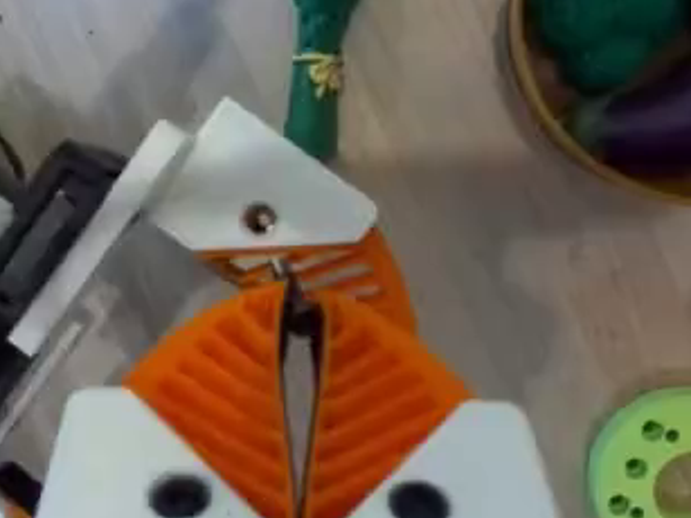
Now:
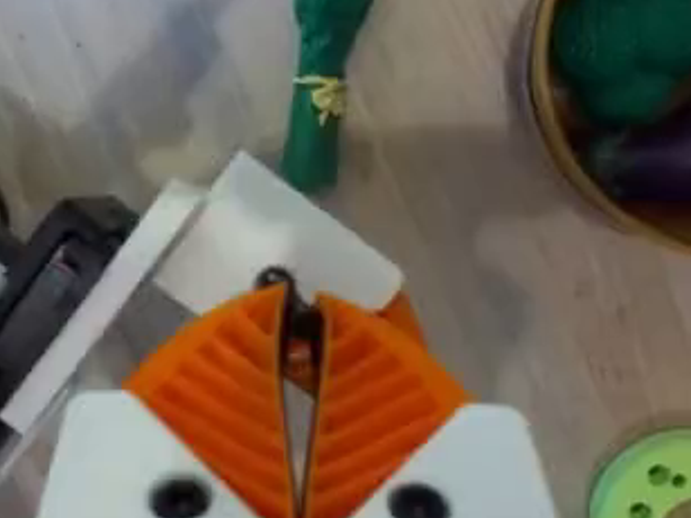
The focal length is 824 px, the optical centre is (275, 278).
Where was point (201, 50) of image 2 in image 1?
[206, 34]
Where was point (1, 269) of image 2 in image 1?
[8, 206]
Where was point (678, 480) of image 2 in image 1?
[672, 435]
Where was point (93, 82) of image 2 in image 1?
[105, 67]
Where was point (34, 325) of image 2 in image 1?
[42, 255]
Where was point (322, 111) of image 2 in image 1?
[320, 85]
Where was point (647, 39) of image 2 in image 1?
[622, 4]
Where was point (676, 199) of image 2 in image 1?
[659, 159]
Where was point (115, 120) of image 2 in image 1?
[126, 102]
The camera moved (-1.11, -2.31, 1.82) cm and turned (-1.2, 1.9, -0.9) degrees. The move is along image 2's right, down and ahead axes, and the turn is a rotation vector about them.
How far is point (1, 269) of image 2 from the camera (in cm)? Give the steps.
In image 1: (8, 206)
Lens distortion: small
With the camera's turn undone = (8, 206) rotated by (1.2, -1.9, 0.9) degrees = (-22, 183)
Disparity in y = 183 - 269 = -86 px
Pixels from centre = 183 - 278 = -95 px
Depth = (focal length × move down - pixels from centre × move ahead) / disparity = (824 × (-2.31) - (-95) × 1.82) / (-86) = (-1903.44 - (-172.9)) / (-86) = -1730.54 / (-86) = 20.1 cm
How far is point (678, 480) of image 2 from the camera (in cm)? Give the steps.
In image 1: (672, 435)
Lens distortion: small
With the camera's turn undone = (672, 435) rotated by (1.2, -1.9, 0.9) degrees = (635, 421)
Disparity in y = 421 - 480 = -59 px
Pixels from centre = 421 - 278 = 143 px
Depth = (focal length × move down - pixels from centre × move ahead) / disparity = (824 × (-2.31) - 143 × 1.82) / (-59) = (-1903.44 - 260.26) / (-59) = -2163.7 / (-59) = 36.7 cm
